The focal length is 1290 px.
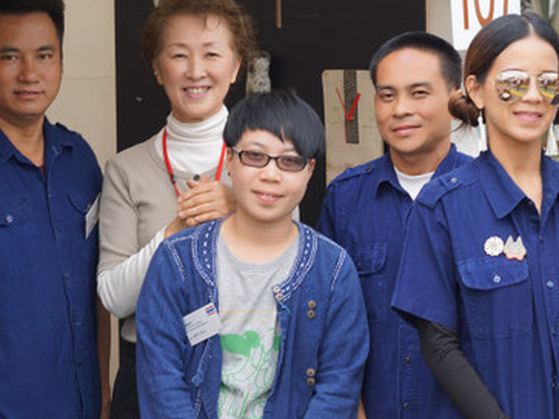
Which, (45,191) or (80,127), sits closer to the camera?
(45,191)

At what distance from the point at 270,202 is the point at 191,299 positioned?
261mm

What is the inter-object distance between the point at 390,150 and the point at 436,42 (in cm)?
28

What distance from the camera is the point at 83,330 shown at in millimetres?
3214

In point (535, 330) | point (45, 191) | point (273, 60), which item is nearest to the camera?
point (535, 330)

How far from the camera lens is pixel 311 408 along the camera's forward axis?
8.78ft

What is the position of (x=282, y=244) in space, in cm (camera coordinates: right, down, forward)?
(1, 7, 277)

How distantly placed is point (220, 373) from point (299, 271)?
10.7 inches

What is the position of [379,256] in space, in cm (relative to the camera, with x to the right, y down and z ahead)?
(24, 11, 302)

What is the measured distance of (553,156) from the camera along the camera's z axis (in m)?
3.89

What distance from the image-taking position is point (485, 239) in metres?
2.60

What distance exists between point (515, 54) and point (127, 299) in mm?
1046

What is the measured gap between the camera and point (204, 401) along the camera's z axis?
266 centimetres

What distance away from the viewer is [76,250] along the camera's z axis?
10.5ft

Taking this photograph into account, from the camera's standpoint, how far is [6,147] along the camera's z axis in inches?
125

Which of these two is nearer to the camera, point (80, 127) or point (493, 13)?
point (493, 13)

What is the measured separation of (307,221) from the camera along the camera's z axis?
4547mm

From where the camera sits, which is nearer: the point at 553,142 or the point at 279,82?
the point at 553,142

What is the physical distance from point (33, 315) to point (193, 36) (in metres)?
0.78

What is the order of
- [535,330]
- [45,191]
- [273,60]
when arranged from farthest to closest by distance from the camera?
1. [273,60]
2. [45,191]
3. [535,330]

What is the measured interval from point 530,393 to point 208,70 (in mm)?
1144

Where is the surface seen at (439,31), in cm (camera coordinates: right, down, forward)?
(49, -54, 393)

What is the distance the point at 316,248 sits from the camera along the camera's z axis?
9.12ft
